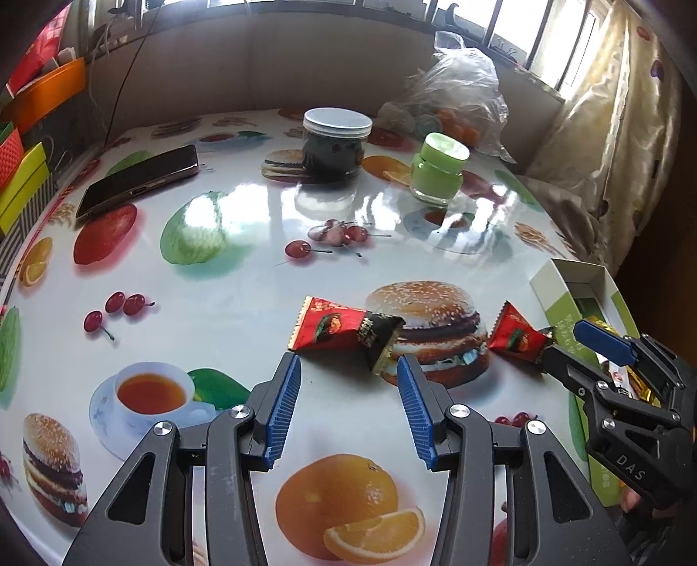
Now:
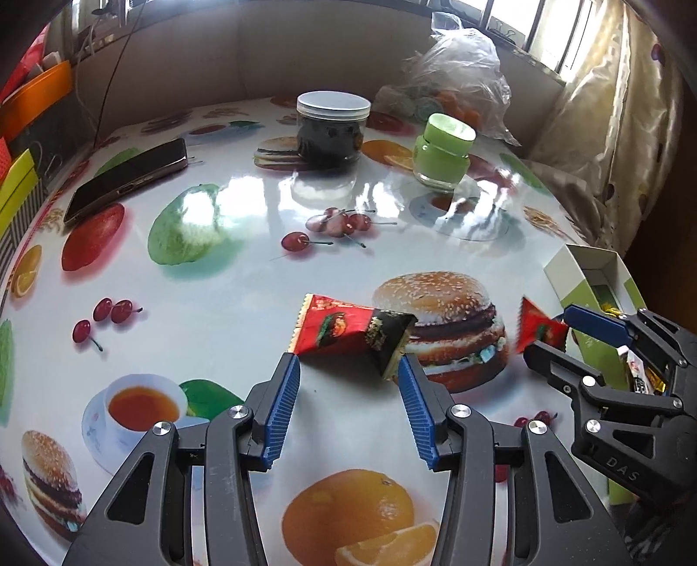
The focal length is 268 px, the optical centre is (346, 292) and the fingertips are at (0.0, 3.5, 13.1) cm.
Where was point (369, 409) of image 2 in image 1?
[360, 401]
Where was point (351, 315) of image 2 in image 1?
[345, 315]
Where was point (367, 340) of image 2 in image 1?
[359, 338]
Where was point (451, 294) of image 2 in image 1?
[438, 301]
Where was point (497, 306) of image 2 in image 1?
[481, 314]
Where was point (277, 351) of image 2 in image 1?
[278, 348]
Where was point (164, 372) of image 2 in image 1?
[173, 361]
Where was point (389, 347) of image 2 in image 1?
[379, 345]
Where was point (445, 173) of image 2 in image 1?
[439, 189]
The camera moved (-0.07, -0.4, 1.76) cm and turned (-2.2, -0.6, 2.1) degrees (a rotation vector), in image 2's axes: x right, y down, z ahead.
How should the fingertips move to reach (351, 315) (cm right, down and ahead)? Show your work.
Match in image 1: (345, 315)
Lens distortion: small
Corrected for the turn = (345, 315) rotated by (2.2, 0.6, -2.1) degrees = (348, 305)
Parallax in y = 305 − 315 = -10 px
Pixels from centre = 305 − 292 = 13 px
Depth = (focal length × move down − pixels from centre × move ahead) / parallax = (268 × (-0.4) − 13 × 1.76) / (-10) = (-107.2 − 22.88) / (-10) = -130.08 / (-10) = 13.0 cm
Right of the camera = (x − centre x) × depth / focal length = (351 − 346) × 13.0 / 268 = 0.2 cm
Down from the camera = (y − centre y) × depth / focal length = (315 − 292) × 13.0 / 268 = 1.1 cm
Offset = (right, down, depth) − fingertips = (0.2, 1.1, 13.0) − (0.0, 3.5, 13.1) = (0.2, -2.4, -0.1) cm
Is that point where the fingertips would close? no
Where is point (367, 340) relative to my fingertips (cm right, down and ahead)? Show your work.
Match in image 1: (359, 338)
Lens distortion: small
Corrected for the turn = (359, 338) rotated by (2.2, 0.6, -2.1) degrees = (363, 327)
Parallax in y = 327 − 340 = -13 px
Pixels from centre = 327 − 292 = 35 px
Depth = (focal length × move down − pixels from centre × move ahead) / parallax = (268 × (-0.4) − 35 × 1.76) / (-13) = (-107.2 − 61.6) / (-13) = -168.8 / (-13) = 13.0 cm
Right of the camera = (x − centre x) × depth / focal length = (367 − 346) × 13.0 / 268 = 1.0 cm
Down from the camera = (y − centre y) × depth / focal length = (340 − 292) × 13.0 / 268 = 2.3 cm
Offset = (right, down, depth) − fingertips = (1.0, 2.3, 13.0) − (0.0, 3.5, 13.1) = (1.0, -1.2, -0.1) cm
Is that point where the fingertips would close? maybe
